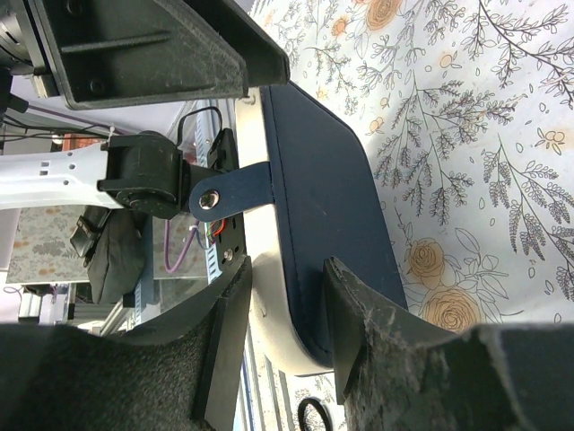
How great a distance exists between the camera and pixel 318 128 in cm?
21.2

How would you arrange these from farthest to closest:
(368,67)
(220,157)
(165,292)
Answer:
(165,292), (220,157), (368,67)

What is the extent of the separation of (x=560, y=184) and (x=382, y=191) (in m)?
0.115

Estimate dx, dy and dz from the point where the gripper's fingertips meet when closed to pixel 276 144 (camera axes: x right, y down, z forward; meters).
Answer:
(-0.006, -0.054, 0.018)

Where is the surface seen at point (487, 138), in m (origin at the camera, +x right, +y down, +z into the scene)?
(0.121, -0.050, 0.214)

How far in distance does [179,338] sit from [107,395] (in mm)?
25

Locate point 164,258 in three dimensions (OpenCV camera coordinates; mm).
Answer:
(-223, 68, 623)

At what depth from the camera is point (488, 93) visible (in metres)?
0.217

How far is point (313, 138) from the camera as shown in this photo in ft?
0.658

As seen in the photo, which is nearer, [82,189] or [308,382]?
[308,382]

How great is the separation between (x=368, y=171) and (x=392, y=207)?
0.107 feet

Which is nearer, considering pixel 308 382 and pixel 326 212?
pixel 326 212

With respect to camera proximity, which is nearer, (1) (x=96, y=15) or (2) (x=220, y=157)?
(1) (x=96, y=15)

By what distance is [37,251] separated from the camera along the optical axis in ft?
6.415

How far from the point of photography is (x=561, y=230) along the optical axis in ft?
0.579

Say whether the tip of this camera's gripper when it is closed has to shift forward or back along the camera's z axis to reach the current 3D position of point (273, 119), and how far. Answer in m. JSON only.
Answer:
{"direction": "forward", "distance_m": 0.024}

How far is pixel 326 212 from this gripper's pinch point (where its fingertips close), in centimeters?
4.3

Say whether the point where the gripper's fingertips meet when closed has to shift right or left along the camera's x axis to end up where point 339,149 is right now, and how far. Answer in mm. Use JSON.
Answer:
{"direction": "right", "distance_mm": 32}

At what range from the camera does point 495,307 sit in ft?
0.644

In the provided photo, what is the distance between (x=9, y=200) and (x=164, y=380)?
0.433 metres

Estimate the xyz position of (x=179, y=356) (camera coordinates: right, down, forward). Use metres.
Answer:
(-0.017, 0.022, 0.055)

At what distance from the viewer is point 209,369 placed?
0.075 meters

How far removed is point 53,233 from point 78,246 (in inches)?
60.62

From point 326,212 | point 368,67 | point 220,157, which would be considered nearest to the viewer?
point 326,212

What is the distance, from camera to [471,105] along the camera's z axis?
0.737 feet

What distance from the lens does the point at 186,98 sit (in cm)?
13.9

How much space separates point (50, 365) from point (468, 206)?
22.8 cm
